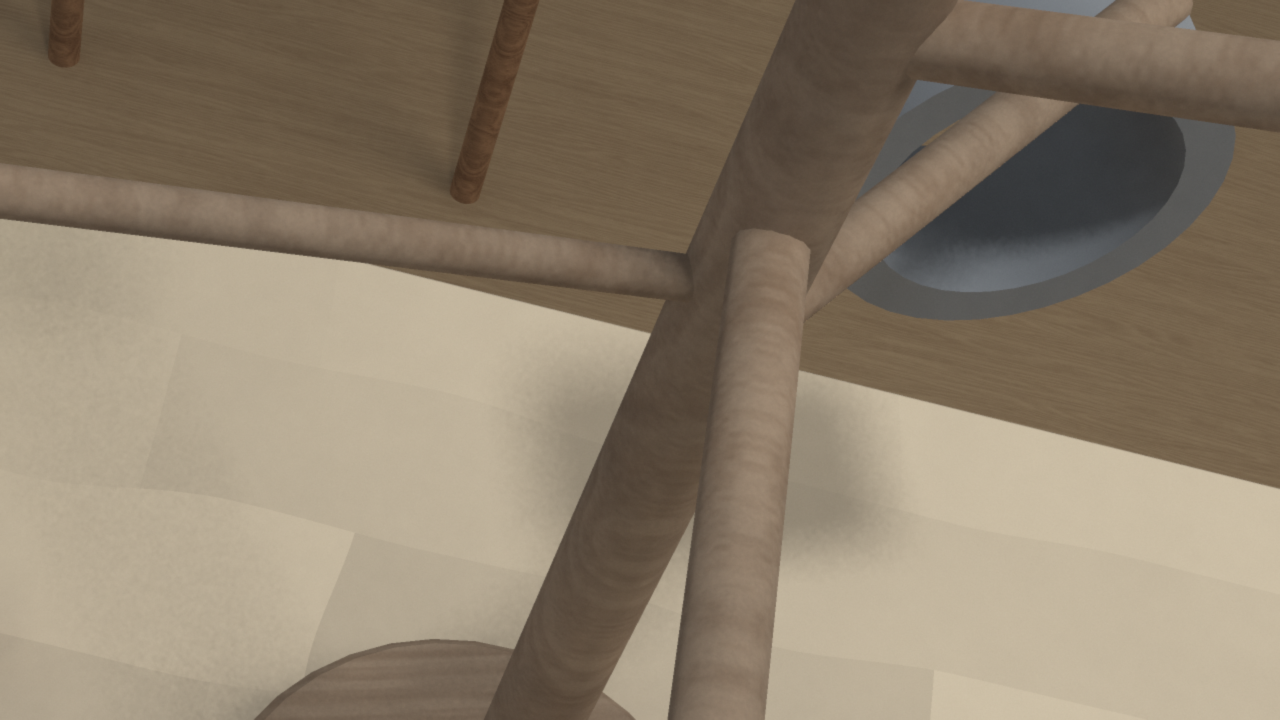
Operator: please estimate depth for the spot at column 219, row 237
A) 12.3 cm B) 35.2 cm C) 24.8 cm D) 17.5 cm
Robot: B
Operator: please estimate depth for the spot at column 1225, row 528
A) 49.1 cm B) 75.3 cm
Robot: B
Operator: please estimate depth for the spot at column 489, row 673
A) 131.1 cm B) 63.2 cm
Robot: B
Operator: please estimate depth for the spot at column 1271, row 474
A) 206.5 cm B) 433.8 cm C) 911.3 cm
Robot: A
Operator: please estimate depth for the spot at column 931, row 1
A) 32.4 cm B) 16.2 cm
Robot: A
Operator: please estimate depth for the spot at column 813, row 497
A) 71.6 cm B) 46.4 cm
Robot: A
